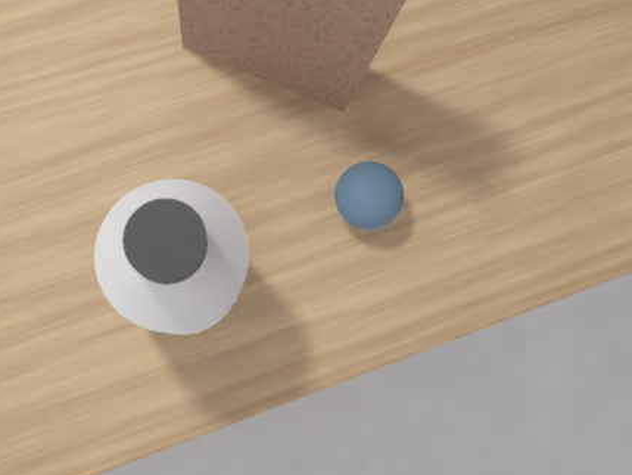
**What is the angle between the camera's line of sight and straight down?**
12°

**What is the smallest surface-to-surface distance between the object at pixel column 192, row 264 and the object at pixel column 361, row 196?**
5.9cm

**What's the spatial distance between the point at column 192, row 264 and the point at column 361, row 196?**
13.8cm

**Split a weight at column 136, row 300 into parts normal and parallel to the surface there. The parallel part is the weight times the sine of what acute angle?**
54°

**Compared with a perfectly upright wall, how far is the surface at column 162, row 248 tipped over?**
90°

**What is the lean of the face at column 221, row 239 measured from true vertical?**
36°

